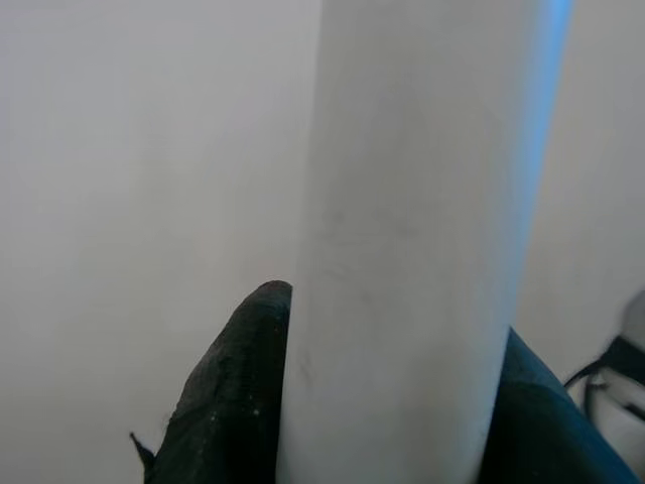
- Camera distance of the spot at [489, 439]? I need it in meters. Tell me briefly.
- The depth of the spot at [489, 439] is 0.062 meters.
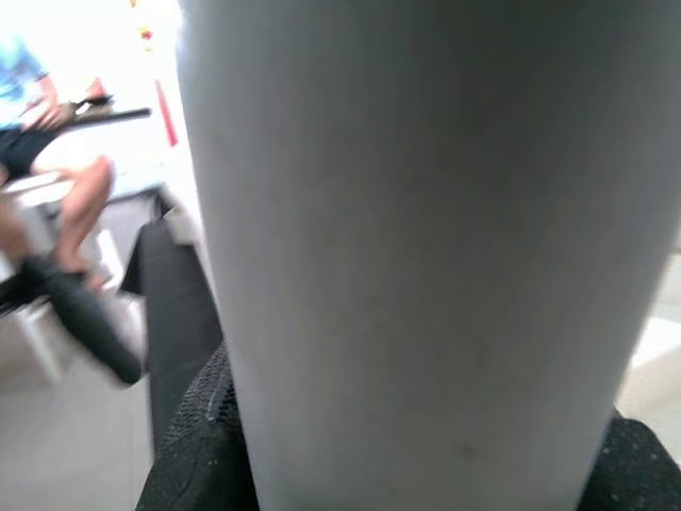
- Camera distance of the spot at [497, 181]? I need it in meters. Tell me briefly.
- The depth of the spot at [497, 181] is 0.046 meters.
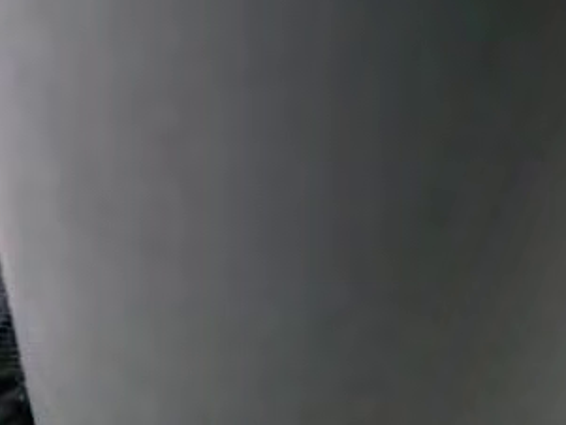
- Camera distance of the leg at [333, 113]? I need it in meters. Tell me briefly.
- The depth of the leg at [333, 113] is 0.052 meters.
